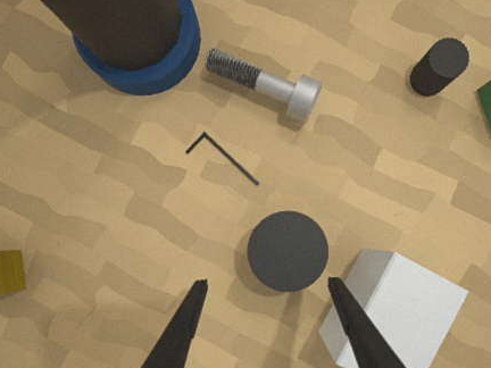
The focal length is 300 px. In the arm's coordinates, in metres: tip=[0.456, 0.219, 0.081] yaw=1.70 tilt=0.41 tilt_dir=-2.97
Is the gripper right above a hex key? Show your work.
Hex key: at (224, 152)
Going straight down, the gripper lands at: (267, 277)
Gap right in the image ≈ -0.032 m
Gap up in the image ≈ 0.090 m
Image right, in the arm's axes = (cos(yaw), sin(yaw)) = (cos(1.70), sin(1.70)) = (-0.129, 0.992)
Image up, in the arm's axes = (-sin(yaw), cos(yaw)) = (-0.992, -0.129)
Move = gap right × image right + gap up × image up = -0.032 × (-0.129, 0.992) + 0.090 × (-0.992, -0.129) = (-0.085, -0.043) m
New position = tip + move = (0.456, 0.219) + (-0.085, -0.043) = (0.371, 0.176) m
Length of the move = √((-0.085)² + (-0.043)²) = 0.095 m
Lined up (within 0.02 m)? 0.095 ≥ 0.02, so no
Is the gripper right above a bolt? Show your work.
Bolt: at (267, 83)
Going straight down, the gripper lands at: (267, 277)
Gap right in the image ≈ 0.002 m
Gap up in the image ≈ 0.133 m
Image right, in the arm's axes = (cos(yaw), sin(yaw)) = (cos(1.70), sin(1.70)) = (-0.129, 0.992)
Image up, in the arm's axes = (-sin(yaw), cos(yaw)) = (-0.992, -0.129)
Move = gap right × image right + gap up × image up = 0.002 × (-0.129, 0.992) + 0.133 × (-0.992, -0.129) = (-0.132, -0.015) m
New position = tip + move = (0.456, 0.219) + (-0.132, -0.015) = (0.324, 0.204) m
Length of the move = √((-0.132)² + (-0.015)²) = 0.133 m
Lined up (within 0.02 m)? 0.133 ≥ 0.02, so no
